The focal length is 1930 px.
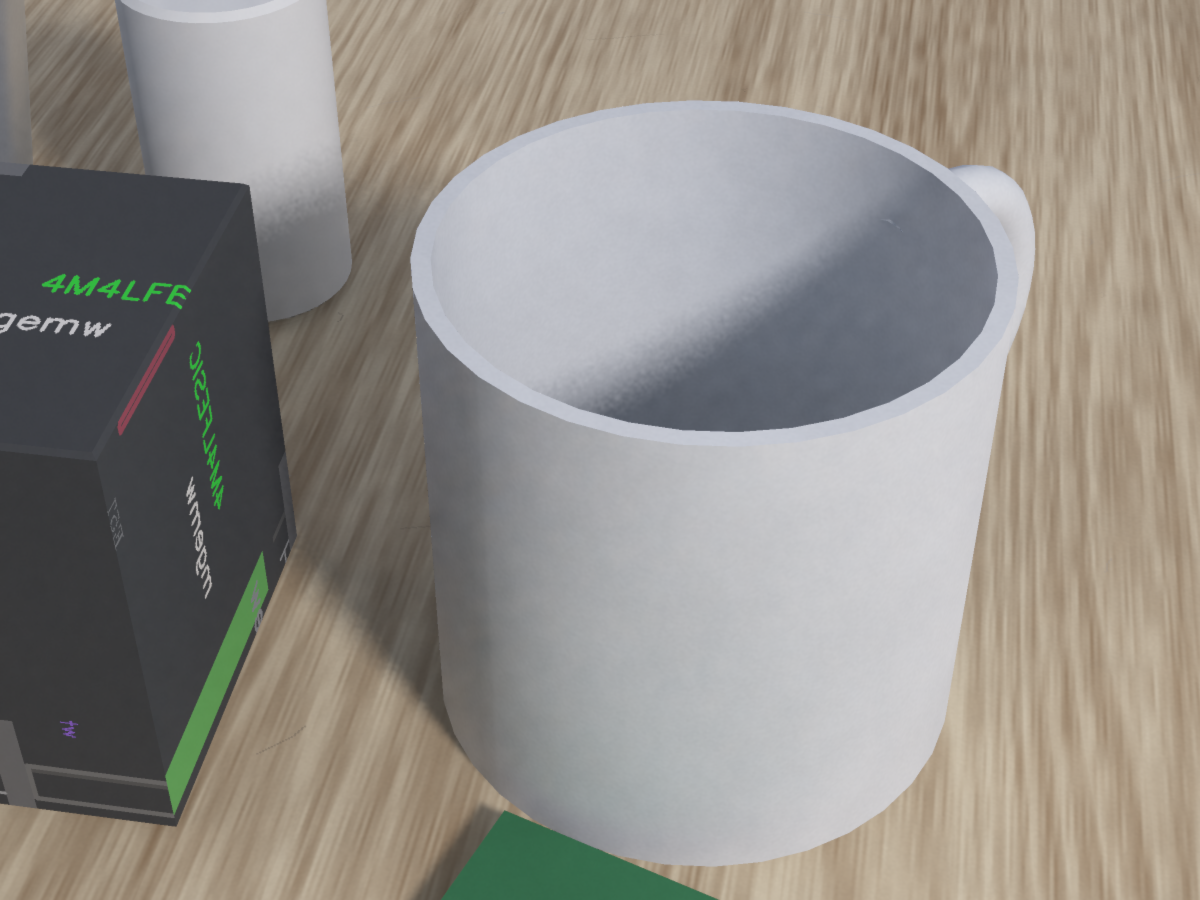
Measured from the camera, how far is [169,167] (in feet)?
1.312

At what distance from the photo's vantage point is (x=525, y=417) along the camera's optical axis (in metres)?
0.263

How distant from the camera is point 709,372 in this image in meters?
0.356

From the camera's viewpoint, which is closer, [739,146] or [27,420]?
[27,420]

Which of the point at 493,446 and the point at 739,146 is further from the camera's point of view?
the point at 739,146

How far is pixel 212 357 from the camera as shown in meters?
0.310

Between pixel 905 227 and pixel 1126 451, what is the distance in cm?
10.0

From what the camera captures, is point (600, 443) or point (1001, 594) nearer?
point (600, 443)

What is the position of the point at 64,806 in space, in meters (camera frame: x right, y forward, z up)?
(-0.088, 0.317, -0.059)

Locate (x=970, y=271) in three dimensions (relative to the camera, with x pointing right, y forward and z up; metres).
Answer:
(0.058, 0.302, 0.028)

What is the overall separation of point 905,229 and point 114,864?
164 mm

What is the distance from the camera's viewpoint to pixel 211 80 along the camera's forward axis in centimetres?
38.3

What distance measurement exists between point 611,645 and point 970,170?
107 mm

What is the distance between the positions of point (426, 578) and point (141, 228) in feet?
0.295

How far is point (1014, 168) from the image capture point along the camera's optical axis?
47.3 centimetres

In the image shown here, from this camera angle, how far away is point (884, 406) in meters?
0.261

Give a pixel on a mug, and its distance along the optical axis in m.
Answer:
(709, 562), 0.268 m

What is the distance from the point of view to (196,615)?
315 millimetres
